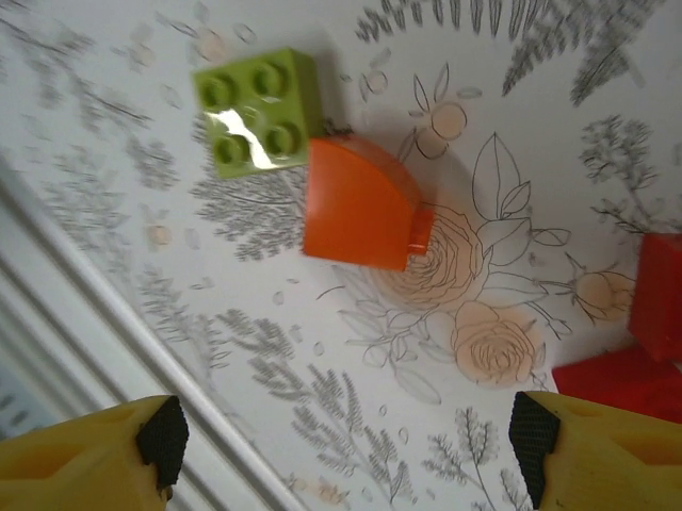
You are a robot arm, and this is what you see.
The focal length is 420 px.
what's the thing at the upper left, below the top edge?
It's a green toy building brick with studs on top.
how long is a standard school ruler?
about 30 cm
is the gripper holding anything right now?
no, nothing between the fingers
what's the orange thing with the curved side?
a curved toy building brick
Depth of pixel <568, 386> from the viewer? Use meters. No need to be exact.
0.13 m.
Please determine how far apart the orange brick @ <359, 205> and pixel <437, 112> are. Use meters. No need to be exact.
0.04 m.
